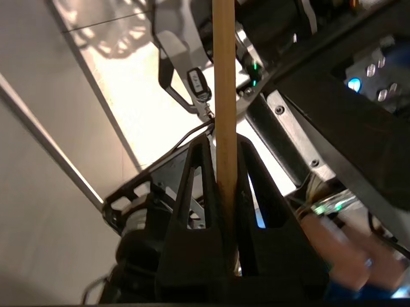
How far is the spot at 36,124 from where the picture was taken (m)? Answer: roughly 0.469 metres
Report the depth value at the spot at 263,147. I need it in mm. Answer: roughly 366 millimetres
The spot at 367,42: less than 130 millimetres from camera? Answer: nope
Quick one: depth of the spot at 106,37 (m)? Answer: roughly 0.858 metres
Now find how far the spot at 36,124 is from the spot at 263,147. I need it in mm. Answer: roughly 384 millimetres
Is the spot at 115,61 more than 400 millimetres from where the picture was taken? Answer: yep
